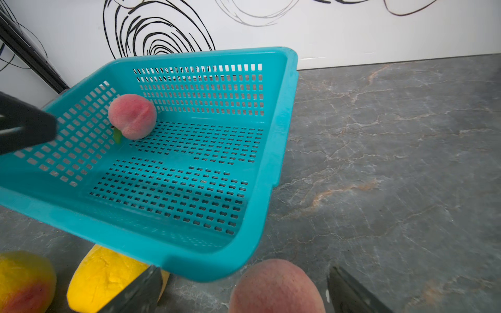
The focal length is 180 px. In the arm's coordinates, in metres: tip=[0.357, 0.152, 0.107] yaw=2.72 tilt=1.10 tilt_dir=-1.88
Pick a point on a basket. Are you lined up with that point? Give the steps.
Basket: at (166, 197)
Spot straight below the gripper: (254, 257)
Offset right in the picture ≈ -0.145 m
Offset up in the picture ≈ 0.087 m
Picture right, in the arm's axes = (cos(yaw), sin(yaw)) = (cos(2.72), sin(2.72)) = (-0.912, 0.409)
Picture up, in the arm's axes = (-sin(yaw), cos(yaw)) = (-0.409, -0.912)
Move = offset right × picture right + offset up × picture up = -0.145 × (-0.912, 0.409) + 0.087 × (-0.409, -0.912) = (0.097, -0.139) m
New position = tip + move = (0.357, 0.152) + (0.097, -0.139) = (0.454, 0.013) m
Length of the move = √(0.097² + (-0.139)²) = 0.169 m
Lined up (within 0.02 m)? 0.169 ≥ 0.02, so no
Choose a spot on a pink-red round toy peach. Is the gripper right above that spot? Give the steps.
Pink-red round toy peach: at (131, 111)
Spot straight below the gripper: (254, 257)
Offset right in the picture ≈ -0.217 m
Offset up in the picture ≈ 0.215 m
Picture right, in the arm's axes = (cos(yaw), sin(yaw)) = (cos(2.72), sin(2.72)) = (-0.912, 0.409)
Picture up, in the arm's axes = (-sin(yaw), cos(yaw)) = (-0.409, -0.912)
Move = offset right × picture right + offset up × picture up = -0.217 × (-0.912, 0.409) + 0.215 × (-0.409, -0.912) = (0.110, -0.285) m
New position = tip + move = (0.357, 0.152) + (0.110, -0.285) = (0.467, -0.133) m
Length of the move = √(0.110² + (-0.285)²) = 0.305 m
Lined up (within 0.02 m)? 0.305 ≥ 0.02, so no
